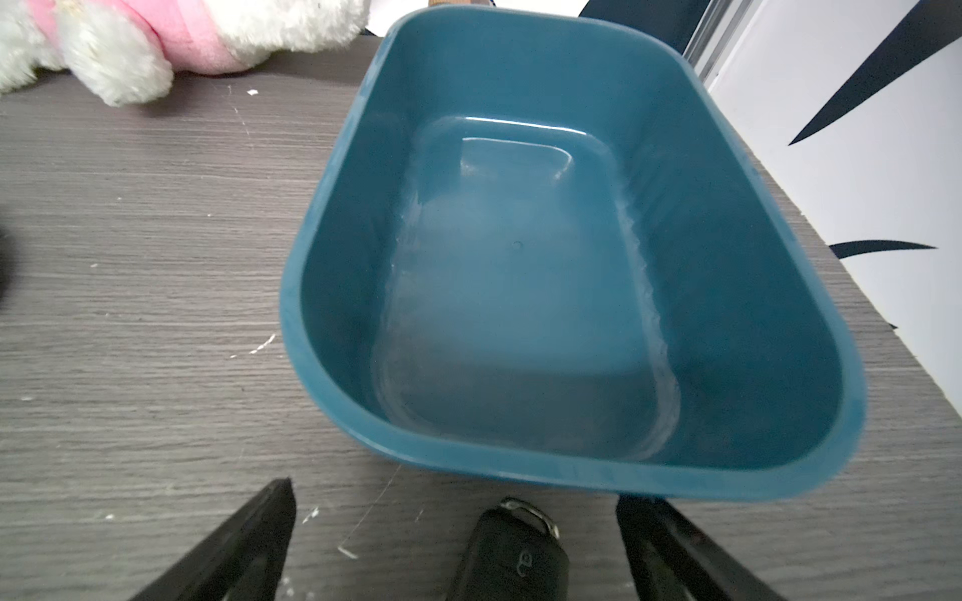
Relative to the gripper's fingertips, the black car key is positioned 1.6 cm to the right, 3.3 cm down and 0.2 cm forward.
